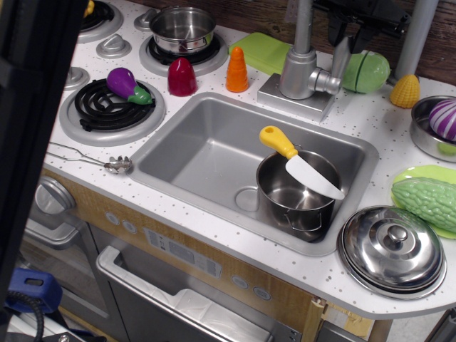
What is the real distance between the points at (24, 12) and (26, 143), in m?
0.049
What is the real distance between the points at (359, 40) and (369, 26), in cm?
2.6
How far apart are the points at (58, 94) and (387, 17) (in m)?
0.385
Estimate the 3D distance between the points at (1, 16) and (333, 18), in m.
0.392
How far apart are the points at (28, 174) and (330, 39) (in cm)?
42.4
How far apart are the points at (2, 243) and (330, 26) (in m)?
0.421
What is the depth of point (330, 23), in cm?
48.7
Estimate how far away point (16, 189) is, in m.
0.176
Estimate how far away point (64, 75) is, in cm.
17.0
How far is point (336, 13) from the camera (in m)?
0.473
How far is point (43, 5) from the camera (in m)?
0.150
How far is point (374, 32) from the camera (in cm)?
46.9
